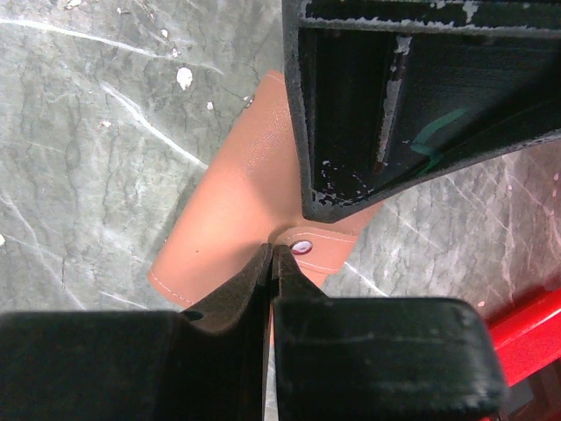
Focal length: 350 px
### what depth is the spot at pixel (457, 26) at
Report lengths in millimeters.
59

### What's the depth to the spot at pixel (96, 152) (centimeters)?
14.6

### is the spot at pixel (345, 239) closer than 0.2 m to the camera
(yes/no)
Yes.

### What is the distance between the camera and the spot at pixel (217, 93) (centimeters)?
15.2

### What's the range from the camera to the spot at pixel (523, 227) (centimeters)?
21.9

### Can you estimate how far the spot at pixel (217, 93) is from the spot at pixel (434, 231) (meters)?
0.143

